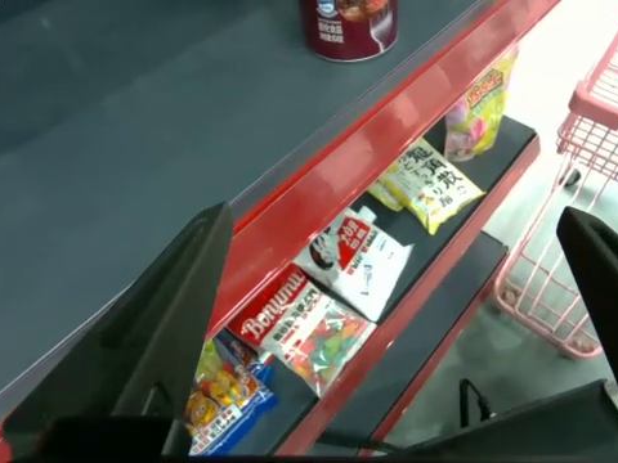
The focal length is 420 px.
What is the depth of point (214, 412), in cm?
52.0
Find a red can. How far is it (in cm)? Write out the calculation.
Location: (350, 26)
Edges: (305, 30), (397, 30)
Size in pixels = 397 - 305 = 92 px
True size ≈ 6.1 cm
Depth = focal length · true size / size in pixels = 420 · 6.1 / 92 = 27.8 cm
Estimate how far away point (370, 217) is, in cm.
68.2
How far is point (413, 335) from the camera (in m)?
1.009
